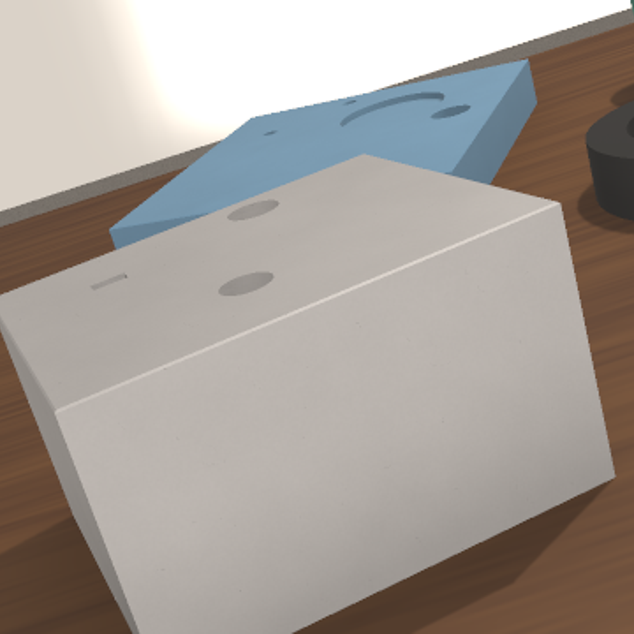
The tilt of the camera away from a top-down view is 69°.
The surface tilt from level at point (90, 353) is 0°.
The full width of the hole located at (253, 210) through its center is 15 mm.
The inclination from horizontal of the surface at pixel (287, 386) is 90°.
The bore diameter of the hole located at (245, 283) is 13 mm.
